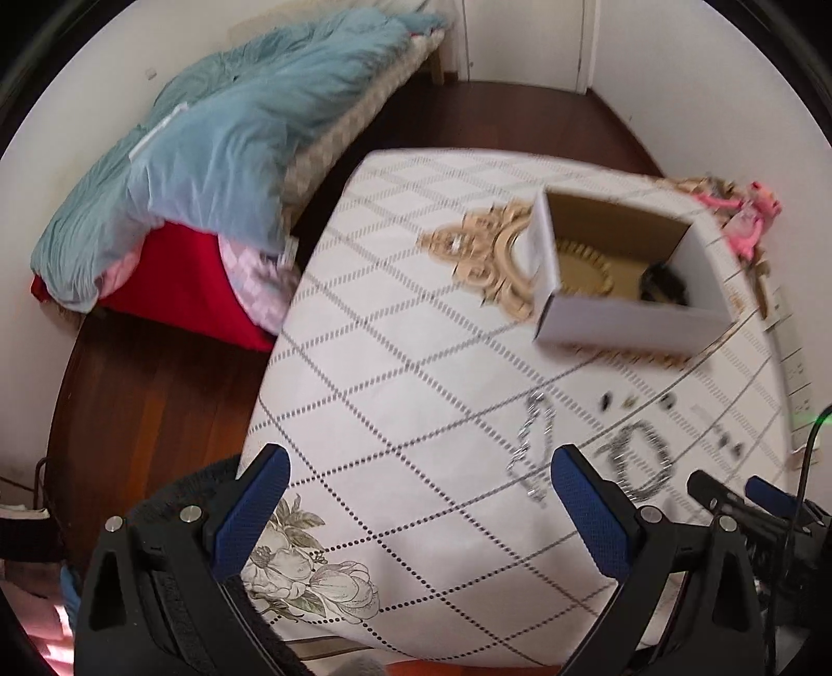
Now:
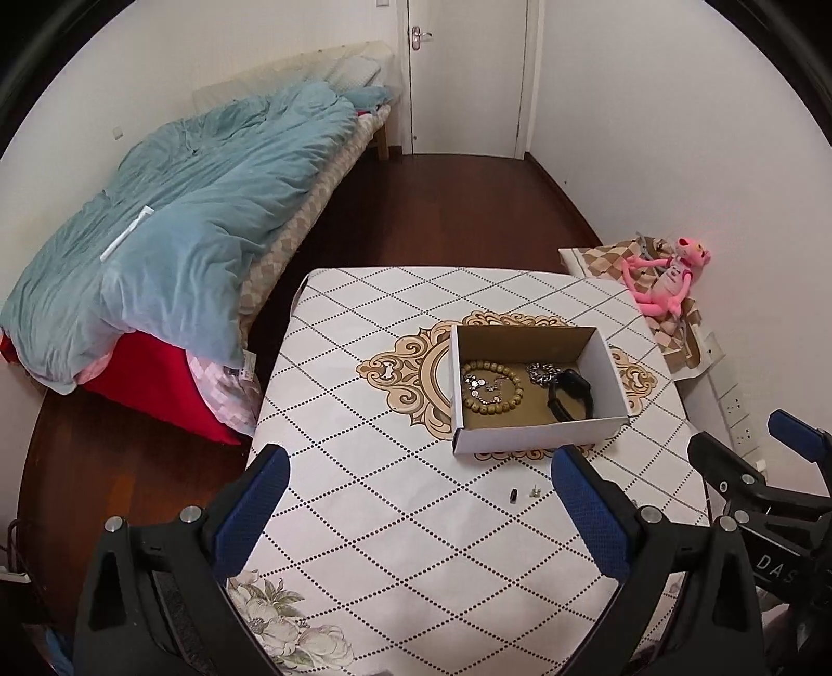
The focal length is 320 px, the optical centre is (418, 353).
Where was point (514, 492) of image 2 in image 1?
[606, 397]
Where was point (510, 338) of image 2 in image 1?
[604, 216]
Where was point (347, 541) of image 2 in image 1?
[390, 446]
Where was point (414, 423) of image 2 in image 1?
[486, 301]
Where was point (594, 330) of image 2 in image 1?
[688, 228]
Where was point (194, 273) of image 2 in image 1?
[231, 151]
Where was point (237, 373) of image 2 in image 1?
[275, 260]
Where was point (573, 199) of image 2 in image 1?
[639, 136]
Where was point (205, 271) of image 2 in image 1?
[243, 148]
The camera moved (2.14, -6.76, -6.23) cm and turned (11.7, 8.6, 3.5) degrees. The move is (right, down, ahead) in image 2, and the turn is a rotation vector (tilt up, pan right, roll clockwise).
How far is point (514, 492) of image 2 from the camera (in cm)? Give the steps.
Same point in image 1: (606, 397)
Lens distortion: too large to triangulate
Estimated depth: about 29.1 cm
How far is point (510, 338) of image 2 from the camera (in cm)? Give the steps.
Same point in image 1: (604, 216)
Lens distortion: too large to triangulate
Estimated depth: about 35.4 cm
